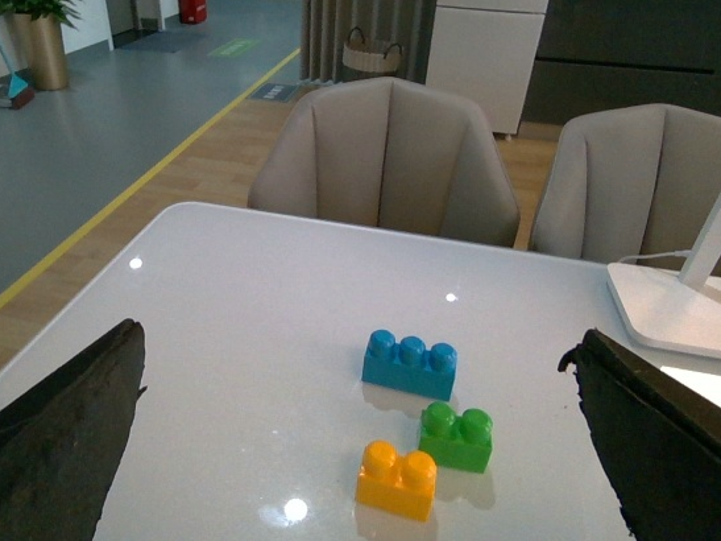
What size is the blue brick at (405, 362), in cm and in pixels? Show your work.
Physical size: about 9.2 cm
Edges: (366, 354), (455, 374)
Size in pixels = sqrt((455 - 366)^2 + (374 - 354)^2) = 91 px
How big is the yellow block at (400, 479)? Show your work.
Physical size: about 6.1 cm
Edges: (360, 469), (434, 489)
Size in pixels = sqrt((434 - 360)^2 + (489 - 469)^2) = 77 px
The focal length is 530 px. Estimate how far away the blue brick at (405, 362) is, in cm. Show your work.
Depth = focal length * physical size / size in pixels = 530 * 9.2 / 91 = 53.6 cm
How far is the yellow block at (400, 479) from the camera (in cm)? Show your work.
Depth = focal length * physical size / size in pixels = 530 * 6.1 / 77 = 42.0 cm
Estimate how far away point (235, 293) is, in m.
0.723
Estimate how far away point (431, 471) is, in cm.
42.2
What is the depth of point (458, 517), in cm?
44.8
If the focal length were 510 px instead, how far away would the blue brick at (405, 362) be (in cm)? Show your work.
Depth = focal length * physical size / size in pixels = 510 * 9.2 / 91 = 51.6 cm
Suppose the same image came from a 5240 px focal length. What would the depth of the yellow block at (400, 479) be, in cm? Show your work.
Depth = focal length * physical size / size in pixels = 5240 * 6.1 / 77 = 415.1 cm
